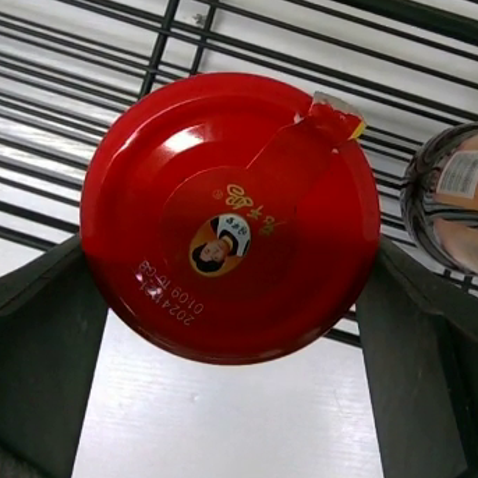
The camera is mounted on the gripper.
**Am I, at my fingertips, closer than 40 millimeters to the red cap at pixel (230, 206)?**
Yes

